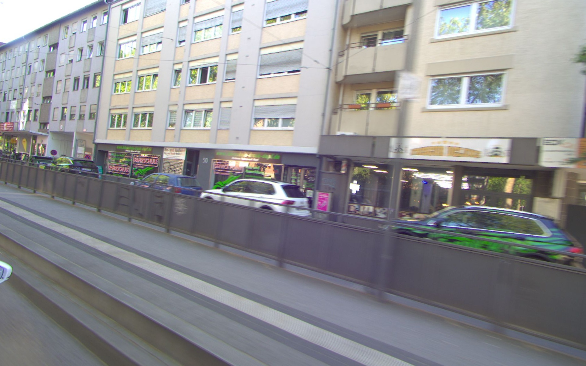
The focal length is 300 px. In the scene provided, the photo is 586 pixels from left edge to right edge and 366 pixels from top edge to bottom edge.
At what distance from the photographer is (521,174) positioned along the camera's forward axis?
1043 cm

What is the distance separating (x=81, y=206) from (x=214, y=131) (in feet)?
34.6

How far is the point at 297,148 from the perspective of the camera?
15.1 meters

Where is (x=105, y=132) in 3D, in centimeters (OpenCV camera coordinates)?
(-1589, -475, 2532)

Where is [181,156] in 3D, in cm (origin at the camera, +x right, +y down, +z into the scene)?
(-753, -224, 2014)

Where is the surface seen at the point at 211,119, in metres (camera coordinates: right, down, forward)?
(-5.27, -4.40, 19.15)

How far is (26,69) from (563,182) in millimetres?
51299

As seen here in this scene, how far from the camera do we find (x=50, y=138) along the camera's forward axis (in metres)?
32.1

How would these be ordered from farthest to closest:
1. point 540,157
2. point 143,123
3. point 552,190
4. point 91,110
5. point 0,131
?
point 0,131
point 91,110
point 143,123
point 552,190
point 540,157

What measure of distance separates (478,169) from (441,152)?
7.49ft

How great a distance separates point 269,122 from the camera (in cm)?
1668

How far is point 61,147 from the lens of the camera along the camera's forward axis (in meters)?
33.0

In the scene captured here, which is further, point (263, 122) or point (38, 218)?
point (263, 122)

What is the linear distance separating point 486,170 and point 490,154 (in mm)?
2034

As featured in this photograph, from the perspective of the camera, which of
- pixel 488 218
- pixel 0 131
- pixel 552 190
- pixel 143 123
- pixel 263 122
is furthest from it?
pixel 0 131

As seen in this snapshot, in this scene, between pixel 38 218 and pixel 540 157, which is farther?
pixel 540 157

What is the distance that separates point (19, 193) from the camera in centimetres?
946

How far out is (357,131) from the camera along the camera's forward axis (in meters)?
13.2

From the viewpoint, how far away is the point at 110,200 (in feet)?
24.4

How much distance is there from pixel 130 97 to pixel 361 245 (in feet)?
82.8

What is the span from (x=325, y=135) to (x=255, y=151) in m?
4.30

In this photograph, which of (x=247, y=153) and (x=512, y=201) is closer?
(x=512, y=201)

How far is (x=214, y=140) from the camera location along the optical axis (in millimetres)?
18344
